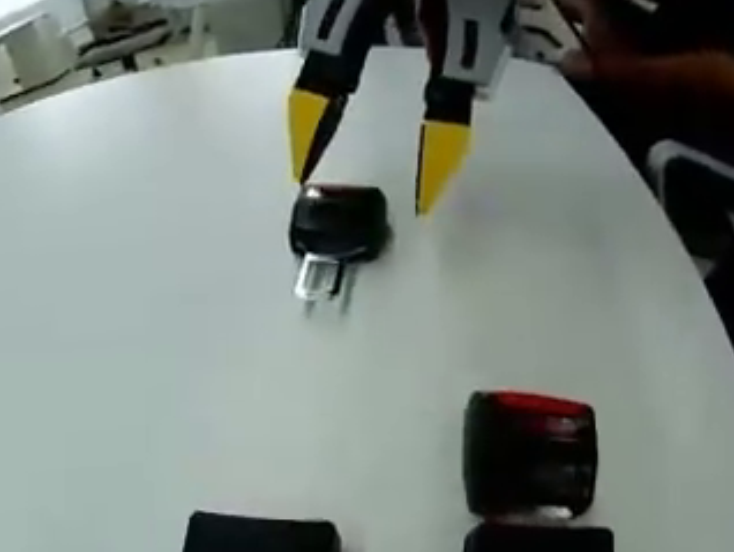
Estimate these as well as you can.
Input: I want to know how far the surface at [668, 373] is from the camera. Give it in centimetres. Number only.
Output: 21.1
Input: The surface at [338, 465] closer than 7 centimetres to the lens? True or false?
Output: False
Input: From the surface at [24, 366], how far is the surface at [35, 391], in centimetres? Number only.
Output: 2.3
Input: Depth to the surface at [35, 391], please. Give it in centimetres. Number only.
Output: 19.3
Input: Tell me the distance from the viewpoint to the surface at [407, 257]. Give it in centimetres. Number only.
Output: 25.9
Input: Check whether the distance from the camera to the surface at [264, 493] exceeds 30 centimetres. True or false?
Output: False
